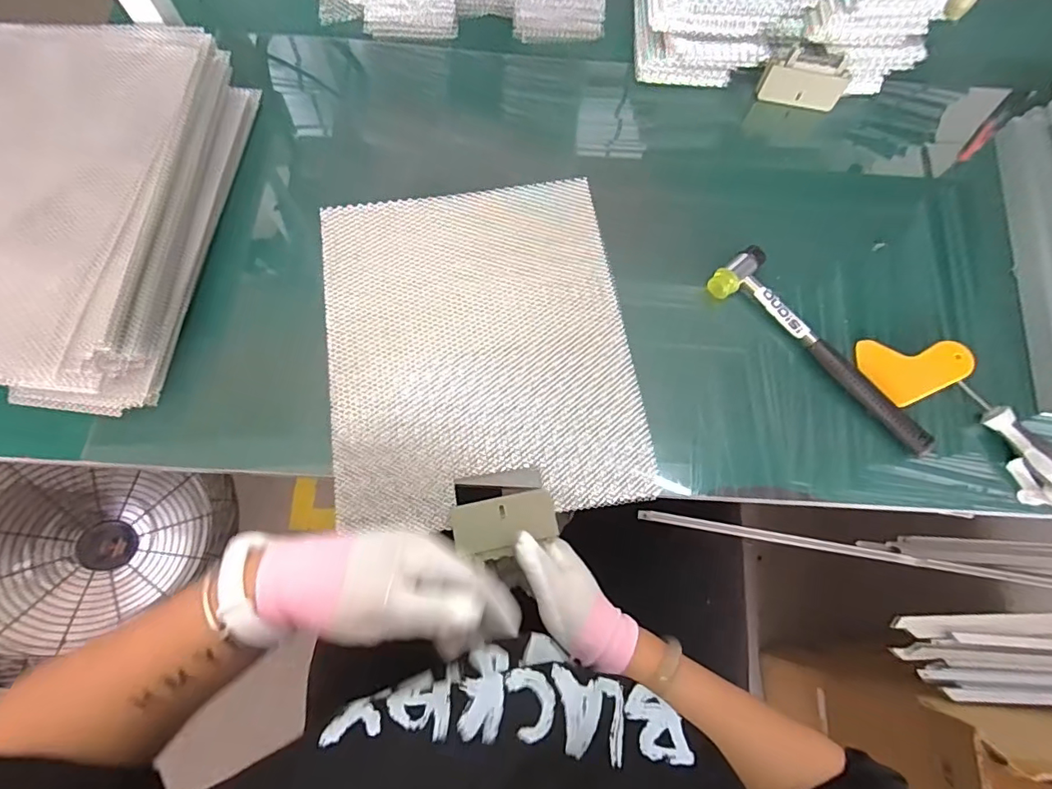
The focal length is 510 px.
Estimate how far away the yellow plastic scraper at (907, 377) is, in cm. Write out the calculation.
Opposite edges: (855, 364), (976, 365)
Actual span ~ 11.4 cm
Span in the image = sqrt((976 - 855)**2 + (365 - 364)**2) = 121 px
Depth = focal length * actual span / span in the image = 510 * 11.4 / 121 = 48.0 cm
